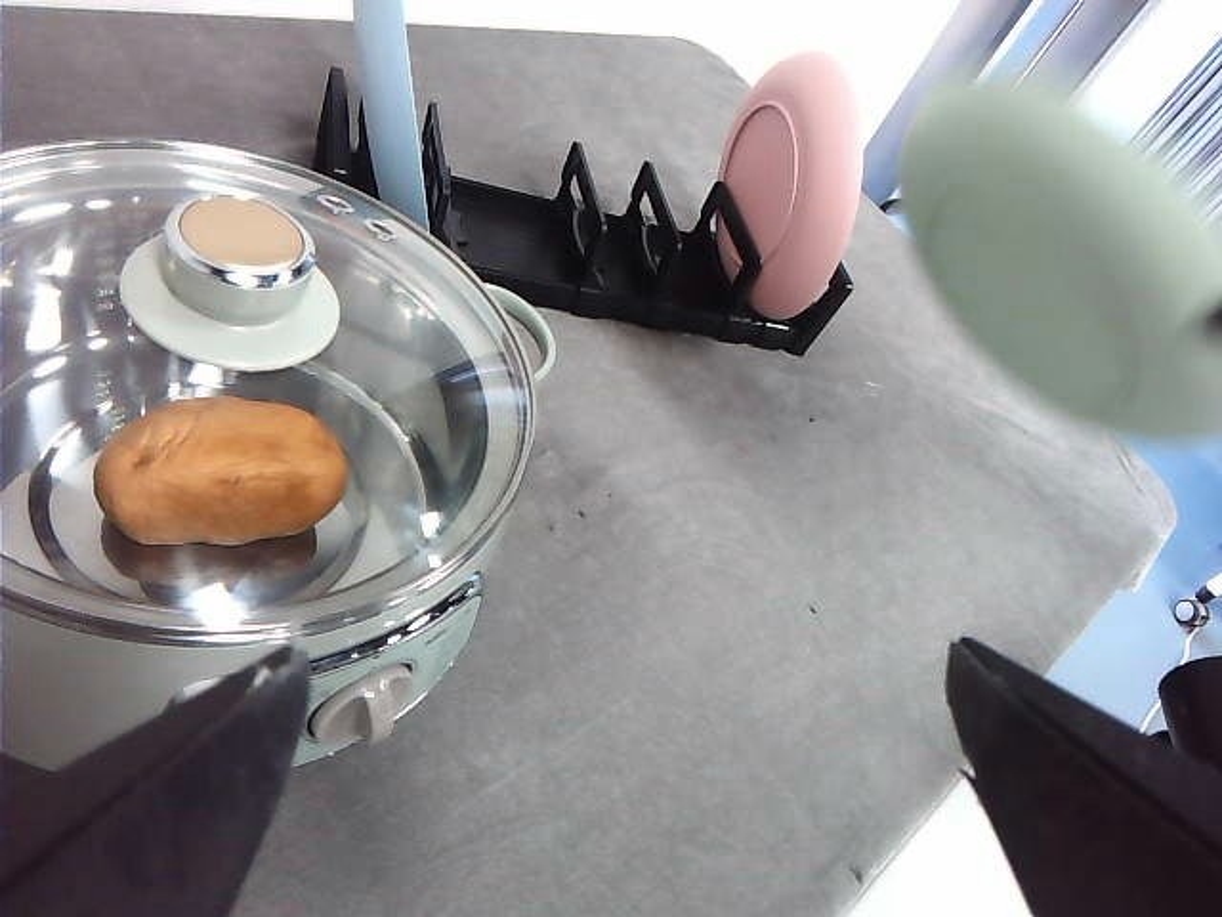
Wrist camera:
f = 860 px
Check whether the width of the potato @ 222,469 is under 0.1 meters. Yes.
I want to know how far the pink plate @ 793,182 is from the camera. Roughly 0.636 meters.
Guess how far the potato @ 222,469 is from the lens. Roughly 0.345 meters.
